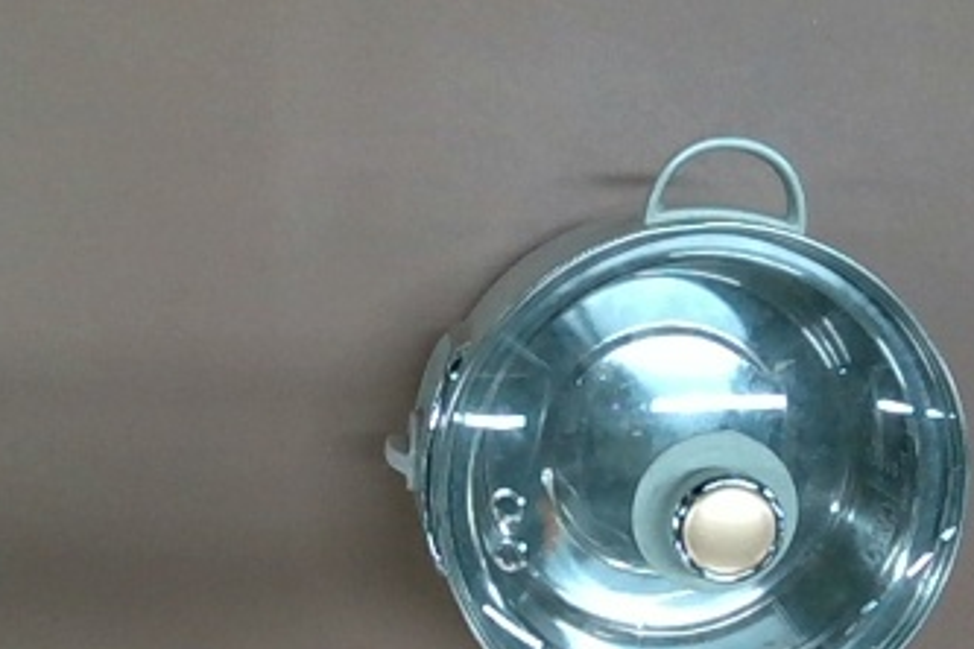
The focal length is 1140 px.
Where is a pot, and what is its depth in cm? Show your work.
Position in the image: (680, 457)
Endpoints: (475, 637), (908, 312)
Span in the image = √((908 − 475)² + (637 − 312)²) = 541 px
Real span ≈ 24.3 cm
Depth = focal length × real span / span in the image = 1140 × 24.3 / 541 = 51.2 cm
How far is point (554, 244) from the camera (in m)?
0.557
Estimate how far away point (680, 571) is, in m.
0.473
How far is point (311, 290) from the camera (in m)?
0.603
